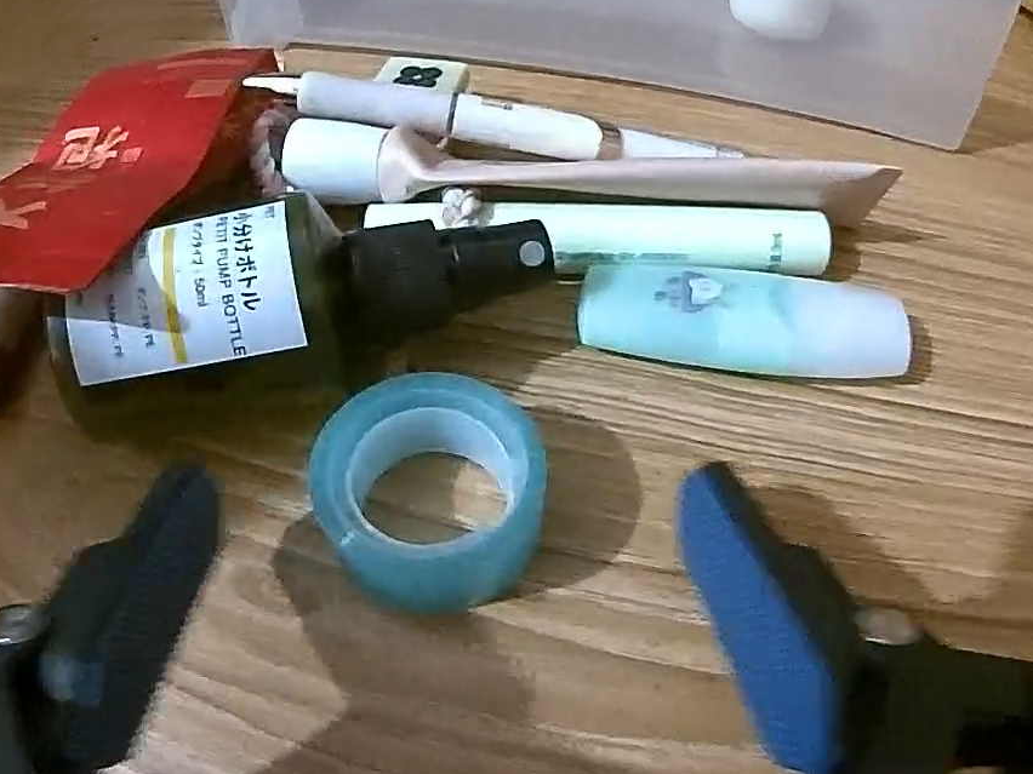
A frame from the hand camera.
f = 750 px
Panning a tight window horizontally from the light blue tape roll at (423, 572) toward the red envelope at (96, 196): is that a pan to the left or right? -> Left.
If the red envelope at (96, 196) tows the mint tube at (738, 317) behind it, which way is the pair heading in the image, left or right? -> Left.
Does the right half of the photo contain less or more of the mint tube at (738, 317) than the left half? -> More.
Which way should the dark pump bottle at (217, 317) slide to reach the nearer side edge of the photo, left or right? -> Left.
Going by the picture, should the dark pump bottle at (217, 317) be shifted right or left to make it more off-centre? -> Left.
